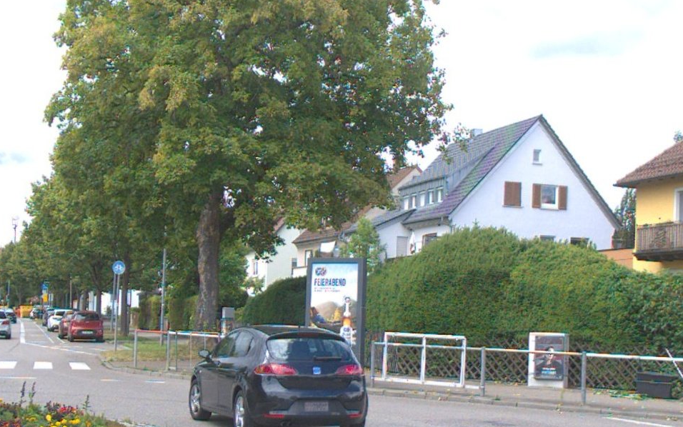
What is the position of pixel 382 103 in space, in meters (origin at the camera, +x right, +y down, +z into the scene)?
(1.29, -3.30, 37.04)

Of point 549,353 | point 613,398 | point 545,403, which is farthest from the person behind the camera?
point 549,353

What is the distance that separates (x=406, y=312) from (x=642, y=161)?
68.3ft

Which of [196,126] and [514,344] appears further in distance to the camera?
[196,126]

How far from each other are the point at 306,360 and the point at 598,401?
8.76 m

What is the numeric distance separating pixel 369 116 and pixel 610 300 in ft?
47.7

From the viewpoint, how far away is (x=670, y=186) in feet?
142

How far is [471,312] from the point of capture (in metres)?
26.2

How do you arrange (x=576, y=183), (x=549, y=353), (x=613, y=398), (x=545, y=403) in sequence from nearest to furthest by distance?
(x=545, y=403)
(x=613, y=398)
(x=549, y=353)
(x=576, y=183)

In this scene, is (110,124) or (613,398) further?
(110,124)

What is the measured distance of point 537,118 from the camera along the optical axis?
2546 inches

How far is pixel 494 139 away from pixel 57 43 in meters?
38.2

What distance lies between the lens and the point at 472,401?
2182cm

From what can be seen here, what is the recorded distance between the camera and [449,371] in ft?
86.7

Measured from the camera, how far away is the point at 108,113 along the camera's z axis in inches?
1302

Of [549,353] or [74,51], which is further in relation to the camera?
[74,51]

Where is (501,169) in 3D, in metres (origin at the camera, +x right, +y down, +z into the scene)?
(8.67, -2.27, 63.79)

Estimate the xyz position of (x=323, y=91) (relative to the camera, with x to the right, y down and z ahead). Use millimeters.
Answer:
(-644, -4092, 40968)

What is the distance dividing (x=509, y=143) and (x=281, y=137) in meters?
33.4

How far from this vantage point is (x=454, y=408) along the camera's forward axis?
20.5 metres

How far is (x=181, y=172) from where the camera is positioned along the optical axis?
1212 inches

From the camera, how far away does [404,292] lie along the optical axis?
88.6ft

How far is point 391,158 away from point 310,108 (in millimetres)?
4509
